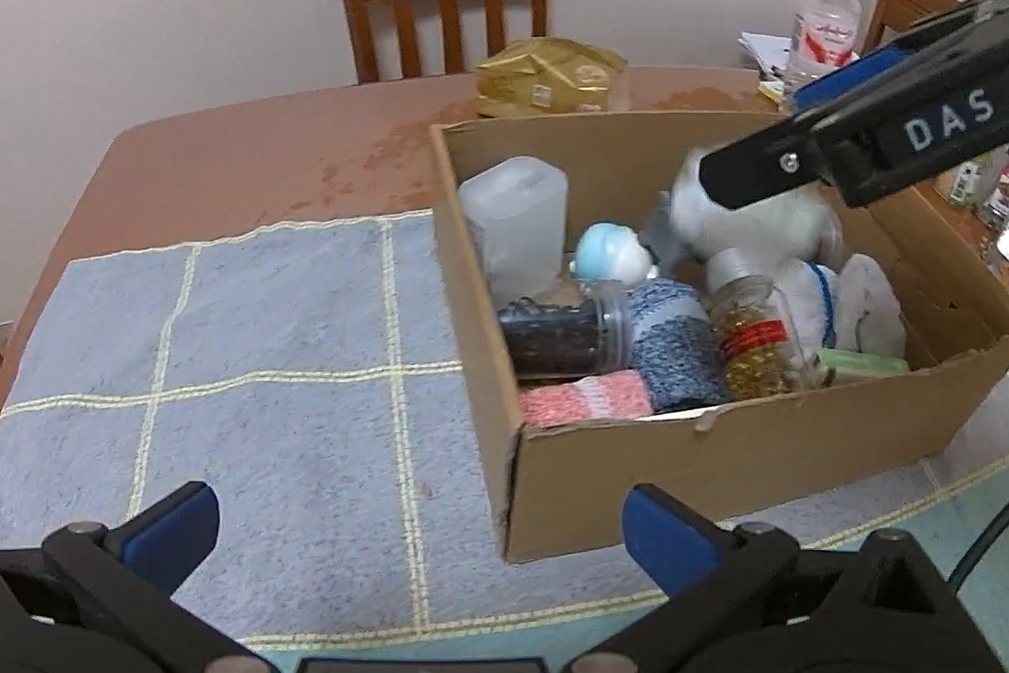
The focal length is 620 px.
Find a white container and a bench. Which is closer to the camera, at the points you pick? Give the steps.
White container: at (517, 214), depth ≈ 33.0 cm
Bench: at (279, 139), depth ≈ 57.5 cm
Depths: 33.0 < 57.5
Answer: white container
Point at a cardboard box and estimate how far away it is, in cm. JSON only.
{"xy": [722, 457], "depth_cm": 21.6}
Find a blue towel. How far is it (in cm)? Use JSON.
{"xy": [262, 323], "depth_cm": 38.8}
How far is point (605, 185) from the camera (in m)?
0.382
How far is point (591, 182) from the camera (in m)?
0.380
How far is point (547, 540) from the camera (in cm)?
25.5
